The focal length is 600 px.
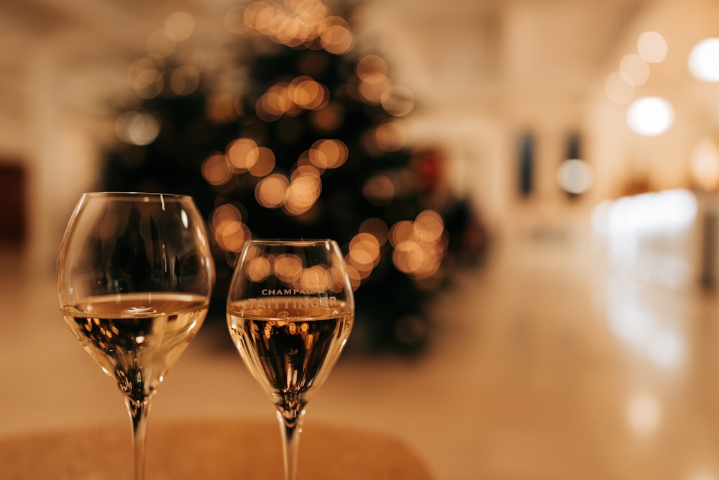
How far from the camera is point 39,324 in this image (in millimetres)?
4172

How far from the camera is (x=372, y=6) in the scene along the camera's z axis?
6996 millimetres

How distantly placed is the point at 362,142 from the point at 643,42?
20.9 ft

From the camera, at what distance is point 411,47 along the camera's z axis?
9.61m

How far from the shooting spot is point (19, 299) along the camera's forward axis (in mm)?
5391

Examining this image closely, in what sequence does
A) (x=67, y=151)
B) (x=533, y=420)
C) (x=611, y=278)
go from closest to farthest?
(x=533, y=420) < (x=611, y=278) < (x=67, y=151)

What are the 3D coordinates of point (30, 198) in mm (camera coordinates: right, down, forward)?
(-4939, -615, 9023)

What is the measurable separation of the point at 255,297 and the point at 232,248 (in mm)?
2645

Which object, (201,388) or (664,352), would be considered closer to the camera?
(201,388)

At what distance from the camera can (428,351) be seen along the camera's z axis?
346cm

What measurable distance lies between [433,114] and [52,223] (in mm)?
8130

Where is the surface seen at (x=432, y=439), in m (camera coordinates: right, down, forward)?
(0.27, 0.73, 2.19)

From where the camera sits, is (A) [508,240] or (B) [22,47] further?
(A) [508,240]

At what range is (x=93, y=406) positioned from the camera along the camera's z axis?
2.50 metres

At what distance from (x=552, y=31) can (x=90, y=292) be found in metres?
9.75

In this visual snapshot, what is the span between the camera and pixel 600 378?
9.80ft

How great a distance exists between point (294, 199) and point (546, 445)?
1604mm

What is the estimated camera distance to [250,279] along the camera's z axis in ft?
1.50

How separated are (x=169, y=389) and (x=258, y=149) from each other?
1.23 meters

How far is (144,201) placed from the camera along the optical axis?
1.48 ft

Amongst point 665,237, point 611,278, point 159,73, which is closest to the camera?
point 159,73

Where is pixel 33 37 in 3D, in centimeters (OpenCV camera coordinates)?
(-437, -271, 806)

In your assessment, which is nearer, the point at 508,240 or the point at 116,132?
the point at 116,132
